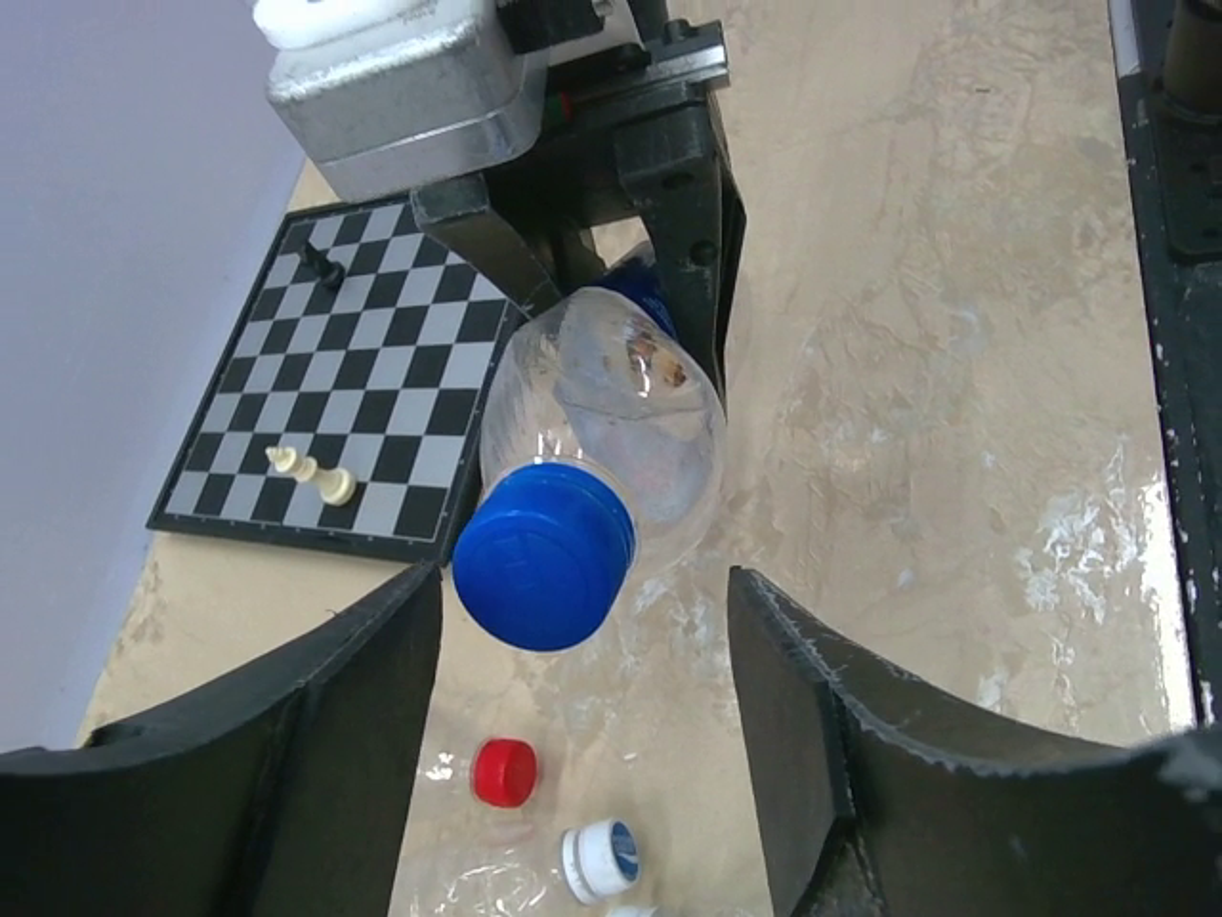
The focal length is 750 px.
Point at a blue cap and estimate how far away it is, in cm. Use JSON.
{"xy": [545, 553], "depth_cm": 13.2}
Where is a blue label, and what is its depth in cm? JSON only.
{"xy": [621, 839], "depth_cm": 33.0}
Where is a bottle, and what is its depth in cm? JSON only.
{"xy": [604, 421], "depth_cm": 17.5}
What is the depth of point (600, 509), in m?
0.140
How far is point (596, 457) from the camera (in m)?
0.166
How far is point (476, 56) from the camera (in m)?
0.118
